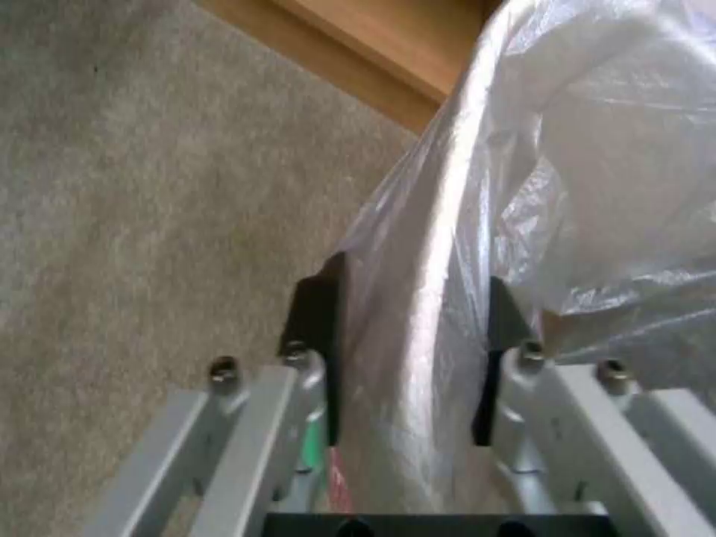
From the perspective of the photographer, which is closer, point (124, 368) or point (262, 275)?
point (124, 368)

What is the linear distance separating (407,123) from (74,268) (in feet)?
1.218

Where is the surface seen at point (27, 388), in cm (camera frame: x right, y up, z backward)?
(-25.7, -7.1, -28.1)

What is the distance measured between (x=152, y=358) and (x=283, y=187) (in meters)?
0.178

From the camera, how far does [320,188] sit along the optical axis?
409mm

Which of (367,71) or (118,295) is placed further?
(367,71)

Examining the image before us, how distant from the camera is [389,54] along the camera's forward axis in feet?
1.383

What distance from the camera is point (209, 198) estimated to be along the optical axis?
370 mm

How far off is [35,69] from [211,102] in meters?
0.156

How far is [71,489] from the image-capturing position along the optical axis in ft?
0.894

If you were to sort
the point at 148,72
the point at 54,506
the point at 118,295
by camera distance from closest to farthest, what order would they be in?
the point at 54,506, the point at 118,295, the point at 148,72

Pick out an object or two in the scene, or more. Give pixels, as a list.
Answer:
- garbage bag [597, 171]

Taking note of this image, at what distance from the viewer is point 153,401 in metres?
0.304

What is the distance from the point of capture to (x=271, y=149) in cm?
40.7

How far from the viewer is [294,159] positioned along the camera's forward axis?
41.2cm

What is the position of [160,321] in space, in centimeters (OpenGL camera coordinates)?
(-17.6, -3.6, -32.3)

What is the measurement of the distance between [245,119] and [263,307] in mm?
167

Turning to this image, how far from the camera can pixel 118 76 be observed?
14.71 inches
